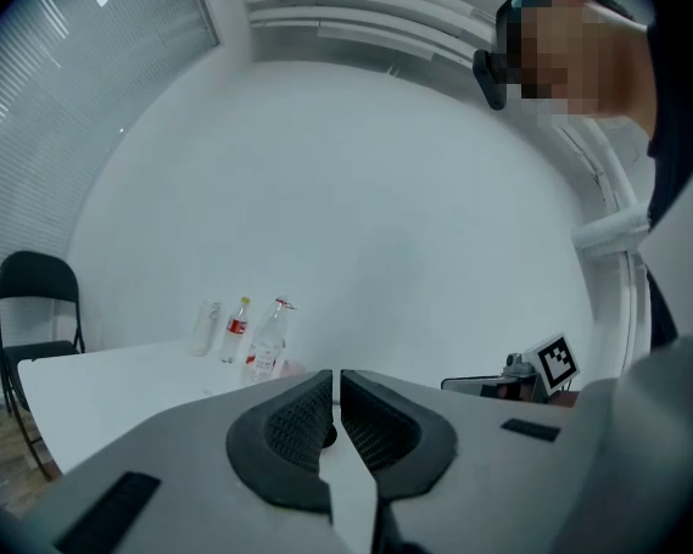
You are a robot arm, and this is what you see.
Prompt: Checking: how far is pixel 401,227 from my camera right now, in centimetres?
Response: 71.9 cm or so.

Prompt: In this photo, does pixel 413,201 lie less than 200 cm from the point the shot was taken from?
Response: yes

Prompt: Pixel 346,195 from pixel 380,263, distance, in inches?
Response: About 12.4 in.

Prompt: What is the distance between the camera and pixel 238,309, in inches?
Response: Roughly 23.0 in from the viewpoint.

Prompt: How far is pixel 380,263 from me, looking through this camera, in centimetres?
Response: Around 68.7 cm.

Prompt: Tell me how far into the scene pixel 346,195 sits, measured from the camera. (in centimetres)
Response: Looks like 72.3 cm.

